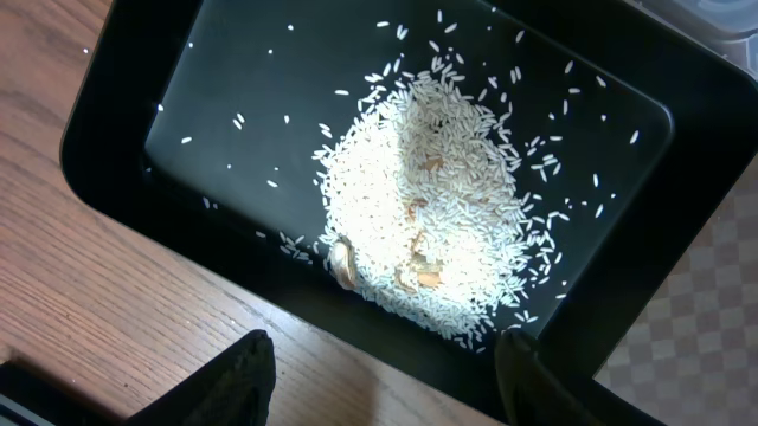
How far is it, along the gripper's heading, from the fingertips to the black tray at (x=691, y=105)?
11.9cm

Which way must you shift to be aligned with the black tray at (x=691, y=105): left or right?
Right

